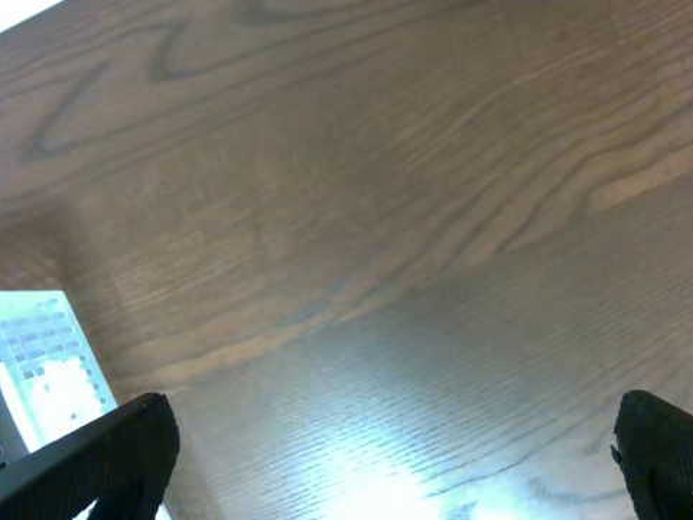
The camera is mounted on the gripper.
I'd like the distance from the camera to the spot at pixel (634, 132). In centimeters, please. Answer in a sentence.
The distance between the lens and the spot at pixel (634, 132) is 35.1 centimeters.

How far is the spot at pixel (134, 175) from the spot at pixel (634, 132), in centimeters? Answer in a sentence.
The estimated distance from the spot at pixel (634, 132) to the spot at pixel (134, 175) is 41.9 centimeters.

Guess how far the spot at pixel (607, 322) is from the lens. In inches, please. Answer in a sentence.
The spot at pixel (607, 322) appears at a camera distance of 14.1 inches.

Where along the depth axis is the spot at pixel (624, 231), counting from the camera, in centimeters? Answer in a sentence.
Looking through the camera, the spot at pixel (624, 231) is about 35.4 centimeters away.

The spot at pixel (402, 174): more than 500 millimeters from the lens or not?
nope

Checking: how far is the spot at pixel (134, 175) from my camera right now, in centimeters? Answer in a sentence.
Looking through the camera, the spot at pixel (134, 175) is about 42.4 centimeters away.

